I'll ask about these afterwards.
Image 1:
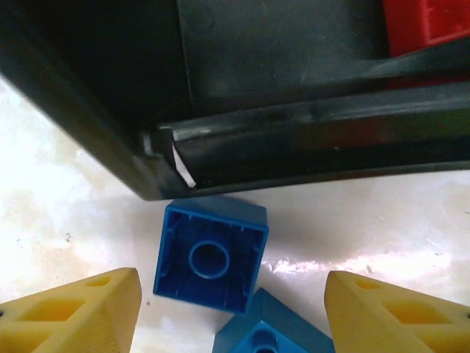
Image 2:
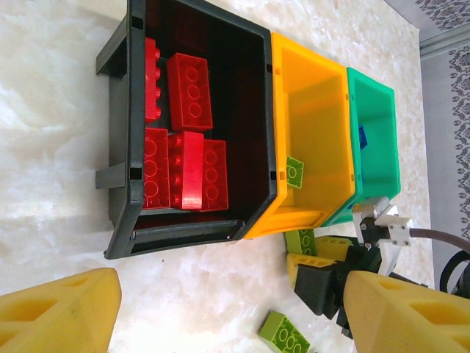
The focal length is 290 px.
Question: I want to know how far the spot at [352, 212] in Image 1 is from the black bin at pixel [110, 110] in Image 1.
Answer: 90 mm

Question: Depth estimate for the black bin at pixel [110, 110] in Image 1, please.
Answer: 49 mm

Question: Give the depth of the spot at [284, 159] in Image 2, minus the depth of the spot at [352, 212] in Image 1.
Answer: 134 mm

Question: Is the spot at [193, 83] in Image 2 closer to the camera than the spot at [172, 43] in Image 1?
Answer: Nope

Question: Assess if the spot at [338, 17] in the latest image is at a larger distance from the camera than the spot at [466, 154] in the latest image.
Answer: Nope

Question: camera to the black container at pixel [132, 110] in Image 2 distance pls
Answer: 167 mm

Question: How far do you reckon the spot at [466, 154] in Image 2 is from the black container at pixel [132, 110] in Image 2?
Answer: 814 mm

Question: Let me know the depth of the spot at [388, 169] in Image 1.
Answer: 68 mm

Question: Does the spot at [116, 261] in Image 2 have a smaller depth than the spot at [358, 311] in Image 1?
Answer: Nope

